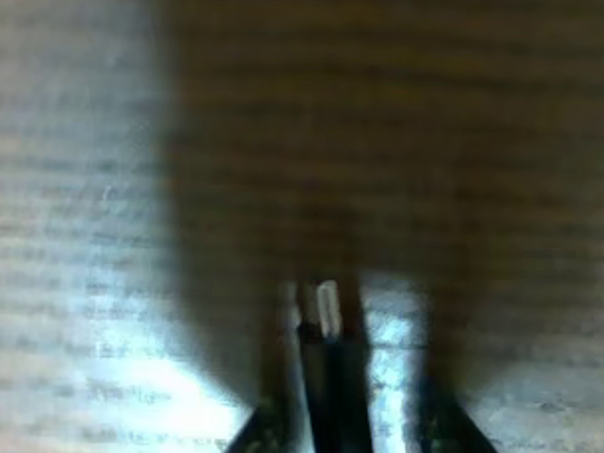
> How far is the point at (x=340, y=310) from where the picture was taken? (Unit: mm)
86 mm
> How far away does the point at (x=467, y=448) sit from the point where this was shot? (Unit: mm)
78 mm
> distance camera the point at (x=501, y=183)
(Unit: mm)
77 mm
